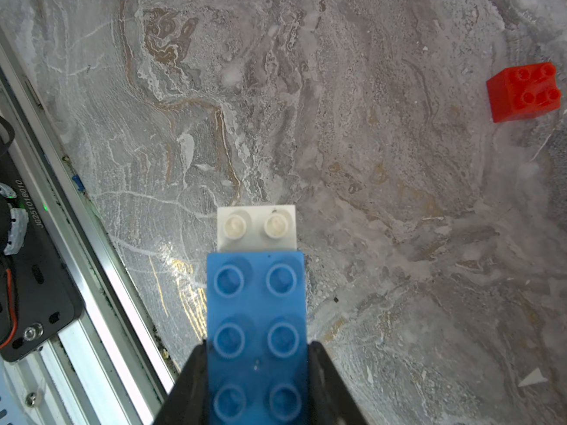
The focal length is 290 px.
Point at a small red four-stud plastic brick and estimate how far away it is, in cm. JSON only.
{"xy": [524, 93], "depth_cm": 20.3}
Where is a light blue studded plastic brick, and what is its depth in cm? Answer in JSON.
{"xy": [257, 344], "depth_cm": 8.4}
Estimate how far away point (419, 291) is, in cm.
21.7
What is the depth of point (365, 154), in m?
0.23
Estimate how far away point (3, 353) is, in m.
0.23
